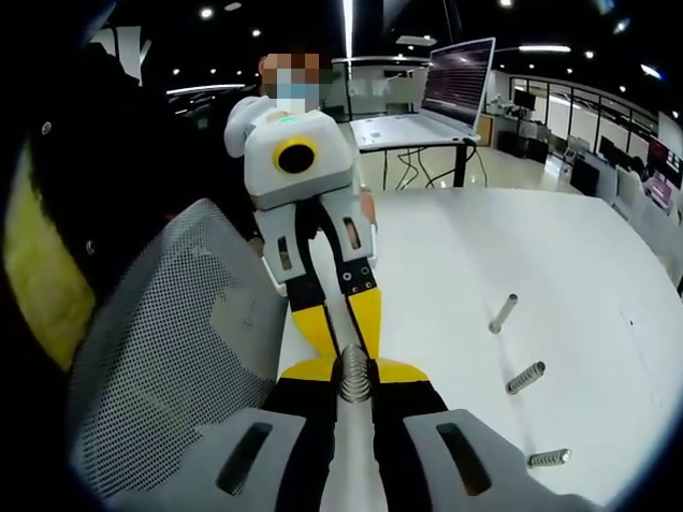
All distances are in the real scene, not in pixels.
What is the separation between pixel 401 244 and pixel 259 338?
0.256 metres

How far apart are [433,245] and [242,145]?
0.313m

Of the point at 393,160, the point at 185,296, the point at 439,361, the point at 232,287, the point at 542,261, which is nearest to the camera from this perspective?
the point at 185,296

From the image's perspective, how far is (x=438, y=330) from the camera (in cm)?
23.5

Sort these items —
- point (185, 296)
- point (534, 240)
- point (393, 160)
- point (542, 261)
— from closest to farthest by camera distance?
point (185, 296), point (542, 261), point (534, 240), point (393, 160)

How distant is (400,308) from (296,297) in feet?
0.541

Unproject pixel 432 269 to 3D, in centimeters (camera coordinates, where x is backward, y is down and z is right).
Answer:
(-30.9, 2.0, 13.0)

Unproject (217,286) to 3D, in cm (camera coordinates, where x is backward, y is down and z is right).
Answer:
(-22.1, 3.2, -13.5)

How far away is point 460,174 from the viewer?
1.973 feet

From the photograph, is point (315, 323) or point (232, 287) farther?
point (232, 287)

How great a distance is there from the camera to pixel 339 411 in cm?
18.1

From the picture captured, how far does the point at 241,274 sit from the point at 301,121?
0.197 m

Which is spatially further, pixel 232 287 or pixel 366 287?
pixel 232 287

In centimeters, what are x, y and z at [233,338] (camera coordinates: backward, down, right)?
(-21.7, 8.9, -11.8)

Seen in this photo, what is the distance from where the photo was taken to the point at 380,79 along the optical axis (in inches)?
176.74

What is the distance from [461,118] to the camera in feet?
1.255

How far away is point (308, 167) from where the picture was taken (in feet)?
0.451

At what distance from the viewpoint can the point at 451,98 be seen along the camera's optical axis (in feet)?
1.330

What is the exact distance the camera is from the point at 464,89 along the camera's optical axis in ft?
1.134

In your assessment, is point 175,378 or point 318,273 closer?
point 175,378

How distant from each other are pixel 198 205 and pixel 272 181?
0.138 meters

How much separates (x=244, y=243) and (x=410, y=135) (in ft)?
1.250

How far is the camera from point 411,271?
313 mm
